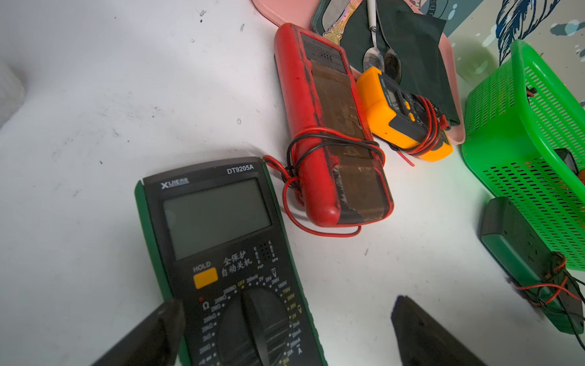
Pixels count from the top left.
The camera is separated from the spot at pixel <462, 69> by 50.6 cm.
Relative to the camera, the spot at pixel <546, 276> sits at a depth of 29.9 cm.
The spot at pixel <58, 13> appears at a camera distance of 15.8 cm.
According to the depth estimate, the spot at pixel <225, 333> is 12.4 cm from the camera.
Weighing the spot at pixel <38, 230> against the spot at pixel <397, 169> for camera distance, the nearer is the spot at pixel <38, 230>.
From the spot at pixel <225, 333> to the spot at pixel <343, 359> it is 10.8 cm.
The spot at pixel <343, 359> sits 17.7 cm from the camera.
